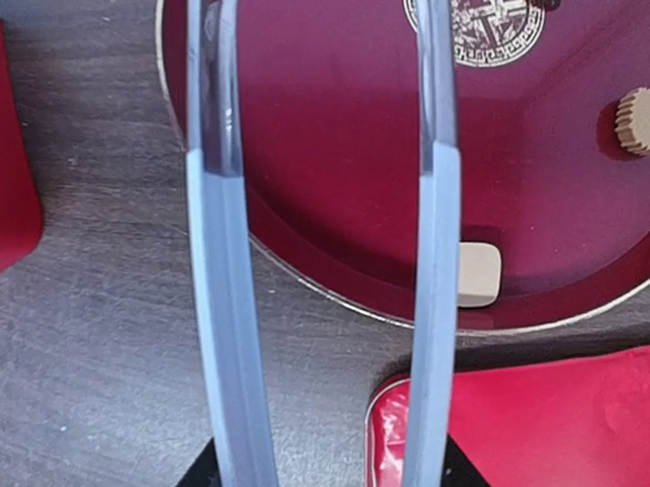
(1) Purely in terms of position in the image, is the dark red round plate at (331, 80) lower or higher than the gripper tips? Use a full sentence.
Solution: The dark red round plate at (331, 80) is higher in the image.
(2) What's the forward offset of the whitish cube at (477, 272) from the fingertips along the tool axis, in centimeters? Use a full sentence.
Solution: Moving straight along its axis, the tool tip reaches the level of the whitish cube at (477, 272) after 8.7 cm.
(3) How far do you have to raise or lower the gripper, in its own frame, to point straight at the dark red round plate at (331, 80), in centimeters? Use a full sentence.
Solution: In the end effector's frame, the vertical correction needed to align with the dark red round plate at (331, 80) is 5.4 cm up.
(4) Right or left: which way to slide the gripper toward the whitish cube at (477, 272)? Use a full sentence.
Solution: Relative to the gripper, the whitish cube at (477, 272) is on the right.
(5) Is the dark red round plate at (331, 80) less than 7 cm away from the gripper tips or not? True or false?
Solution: false
